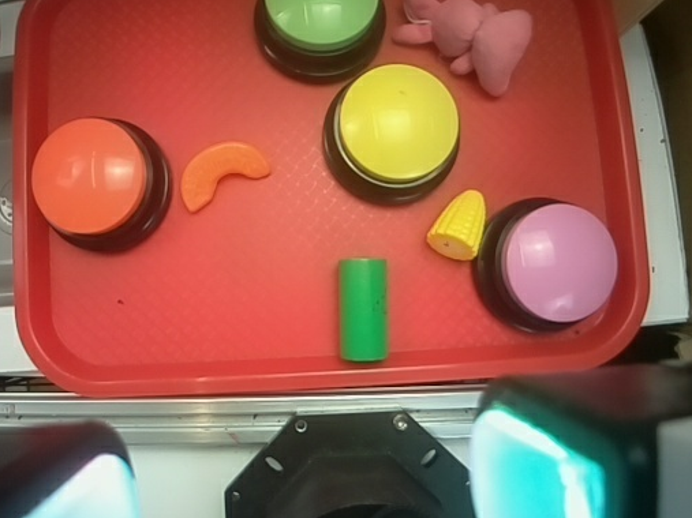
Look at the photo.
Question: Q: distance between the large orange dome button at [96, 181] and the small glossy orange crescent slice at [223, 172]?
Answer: Somewhere around 7.7 centimetres.

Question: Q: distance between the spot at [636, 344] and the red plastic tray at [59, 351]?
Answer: Somewhere around 39.2 centimetres.

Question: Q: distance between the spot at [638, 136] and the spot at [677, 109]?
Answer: Somewhere around 3.8 centimetres.

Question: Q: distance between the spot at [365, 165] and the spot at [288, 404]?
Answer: Somewhere around 15.5 centimetres.

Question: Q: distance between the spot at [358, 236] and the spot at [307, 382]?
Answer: Somewhere around 10.0 centimetres.

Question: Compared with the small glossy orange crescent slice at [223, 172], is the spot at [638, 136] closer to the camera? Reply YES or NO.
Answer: NO

